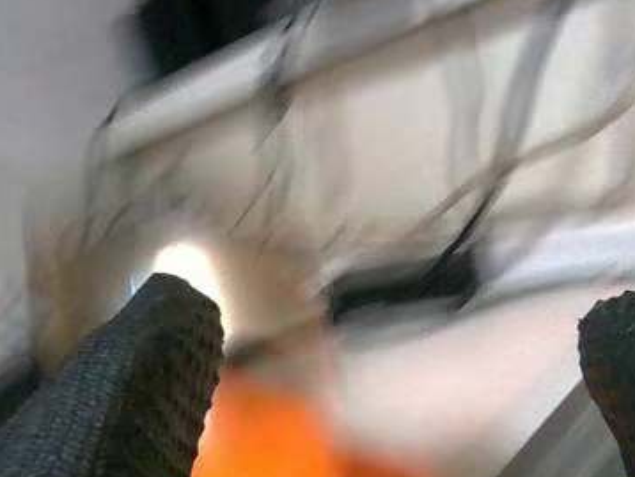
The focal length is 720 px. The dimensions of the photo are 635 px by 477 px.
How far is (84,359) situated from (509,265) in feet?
1.524

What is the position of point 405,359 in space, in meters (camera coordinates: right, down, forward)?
(0.058, 0.079, 0.460)

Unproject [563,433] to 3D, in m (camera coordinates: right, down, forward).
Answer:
(0.111, 0.088, 0.309)

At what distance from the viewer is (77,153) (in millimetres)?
857

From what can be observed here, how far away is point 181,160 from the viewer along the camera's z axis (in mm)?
817

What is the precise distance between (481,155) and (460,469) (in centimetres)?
26.1

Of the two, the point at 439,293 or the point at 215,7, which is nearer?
the point at 439,293

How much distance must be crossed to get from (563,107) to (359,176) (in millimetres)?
209

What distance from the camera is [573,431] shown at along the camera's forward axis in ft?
1.012

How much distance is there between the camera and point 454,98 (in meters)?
0.508

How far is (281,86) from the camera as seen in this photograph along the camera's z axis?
630 mm

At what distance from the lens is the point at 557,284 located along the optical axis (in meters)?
0.468

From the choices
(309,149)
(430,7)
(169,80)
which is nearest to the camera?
(430,7)

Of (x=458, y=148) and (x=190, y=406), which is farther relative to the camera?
(x=458, y=148)

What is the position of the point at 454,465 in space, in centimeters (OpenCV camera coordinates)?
(6.3, 10.4, 31.7)

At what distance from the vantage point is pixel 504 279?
510mm

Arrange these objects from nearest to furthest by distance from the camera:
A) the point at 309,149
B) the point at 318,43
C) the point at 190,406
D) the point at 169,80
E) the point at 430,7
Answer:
the point at 190,406 < the point at 430,7 < the point at 318,43 < the point at 309,149 < the point at 169,80

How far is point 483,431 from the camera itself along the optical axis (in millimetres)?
337

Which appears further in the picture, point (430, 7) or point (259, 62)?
point (259, 62)

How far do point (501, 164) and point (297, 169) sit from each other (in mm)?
228

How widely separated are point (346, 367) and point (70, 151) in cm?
51.9

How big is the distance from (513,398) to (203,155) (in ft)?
1.690

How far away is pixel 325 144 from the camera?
635 millimetres
